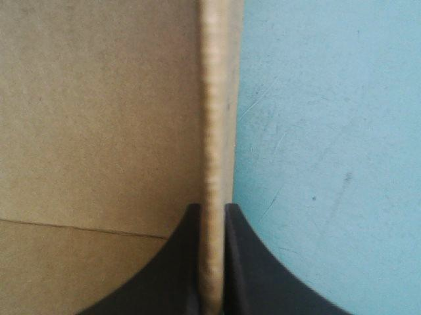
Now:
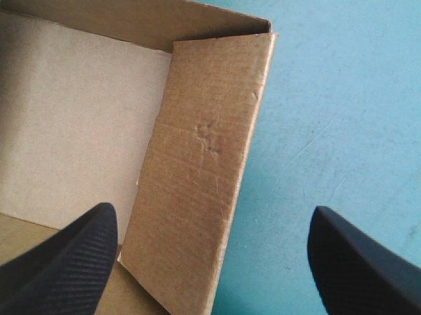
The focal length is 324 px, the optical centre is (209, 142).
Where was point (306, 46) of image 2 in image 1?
[249, 20]
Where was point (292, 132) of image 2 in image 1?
[239, 94]
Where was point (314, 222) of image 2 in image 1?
on the gripper
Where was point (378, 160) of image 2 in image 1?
[314, 115]
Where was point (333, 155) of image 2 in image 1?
[275, 112]
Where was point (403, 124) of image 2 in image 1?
[335, 83]
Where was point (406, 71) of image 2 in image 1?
[336, 38]
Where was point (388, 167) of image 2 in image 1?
[323, 121]
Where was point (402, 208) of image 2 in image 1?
[338, 157]
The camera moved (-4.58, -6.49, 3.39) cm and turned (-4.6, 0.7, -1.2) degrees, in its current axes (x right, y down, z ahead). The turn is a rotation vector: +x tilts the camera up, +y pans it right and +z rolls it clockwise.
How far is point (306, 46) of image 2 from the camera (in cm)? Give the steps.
Match in image 1: (249, 20)
Lens distortion: small
Without the rotation = (249, 20) rotated by (4.6, -0.7, 1.2) degrees = (249, -10)
Parallax in x = 249 - 306 = -57 px
Pixels from centre = 249 - 209 = 40 px
Depth = (focal length * move right - pixels from centre * move ahead) / parallax = (324 * (-4.58) - 40 * 3.39) / (-57) = (-1483.92 - 135.6) / (-57) = -1619.52 / (-57) = 28.4 cm
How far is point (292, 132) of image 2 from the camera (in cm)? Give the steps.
Match in image 1: (239, 94)
Lens distortion: small
Without the rotation = (239, 94) rotated by (4.6, -0.7, 1.2) degrees = (237, 68)
Parallax in y = 68 - 132 = -64 px
Pixels from centre = 68 - 142 = -74 px
Depth = (focal length * move down - pixels from centre * move ahead) / parallax = (324 * (-6.49) - (-74) * 3.39) / (-64) = (-2102.76 - (-250.86)) / (-64) = -1851.9 / (-64) = 28.9 cm
